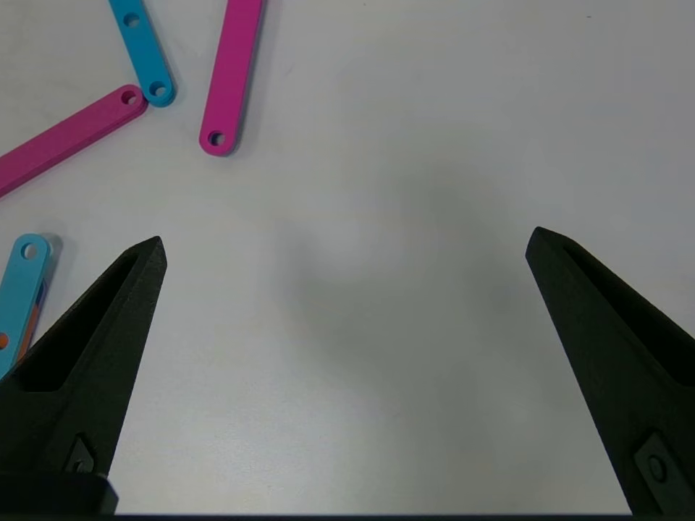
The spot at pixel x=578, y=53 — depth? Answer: About 29.0 centimeters
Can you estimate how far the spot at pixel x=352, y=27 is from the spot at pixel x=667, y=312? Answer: About 23.9 centimeters
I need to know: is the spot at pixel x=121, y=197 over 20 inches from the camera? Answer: No
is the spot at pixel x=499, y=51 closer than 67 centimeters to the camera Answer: Yes
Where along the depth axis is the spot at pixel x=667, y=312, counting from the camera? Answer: About 26.0 centimeters
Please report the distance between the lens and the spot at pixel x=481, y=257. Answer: About 26.3 centimeters
